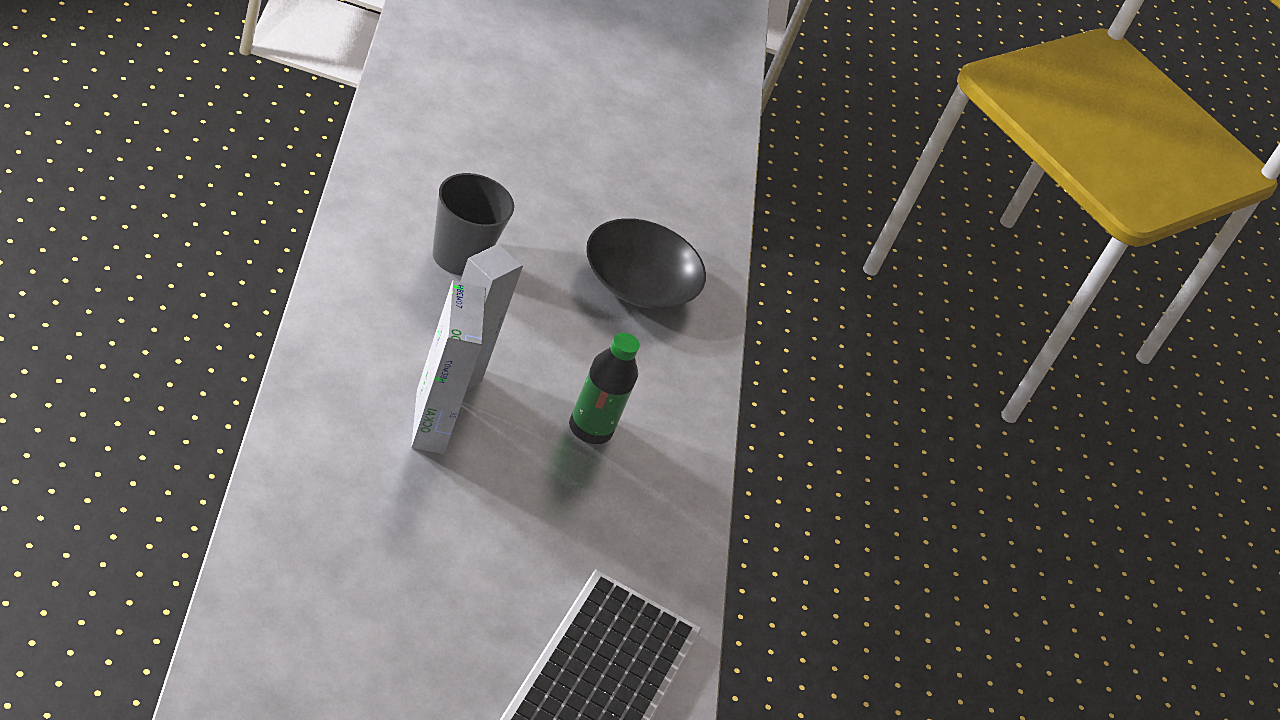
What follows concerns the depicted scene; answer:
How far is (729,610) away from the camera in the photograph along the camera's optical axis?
2.960 meters

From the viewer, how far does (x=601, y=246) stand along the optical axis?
2.479 metres

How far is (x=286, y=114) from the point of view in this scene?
343.3 cm

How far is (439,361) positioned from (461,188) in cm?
36.2

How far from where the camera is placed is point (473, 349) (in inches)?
81.61

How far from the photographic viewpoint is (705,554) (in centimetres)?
220.1

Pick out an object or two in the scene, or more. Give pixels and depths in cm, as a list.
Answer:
- bowl (645, 263): 250.2 cm
- cup (468, 219): 241.6 cm

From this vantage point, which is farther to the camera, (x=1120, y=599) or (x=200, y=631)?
(x=1120, y=599)

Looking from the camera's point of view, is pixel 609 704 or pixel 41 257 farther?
pixel 41 257

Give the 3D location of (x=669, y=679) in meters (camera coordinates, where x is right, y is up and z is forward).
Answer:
(0.030, -0.328, 2.049)

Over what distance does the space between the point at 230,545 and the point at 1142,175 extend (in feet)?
5.924

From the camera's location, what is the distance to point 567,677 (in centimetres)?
200.9

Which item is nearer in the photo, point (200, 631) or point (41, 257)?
point (200, 631)

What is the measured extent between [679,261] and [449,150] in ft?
1.079

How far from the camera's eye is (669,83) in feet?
9.145

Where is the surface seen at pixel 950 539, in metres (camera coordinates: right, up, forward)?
(0.498, -0.288, 3.200)

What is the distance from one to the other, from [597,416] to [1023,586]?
118.7 cm

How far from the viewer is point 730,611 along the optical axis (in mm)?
2959
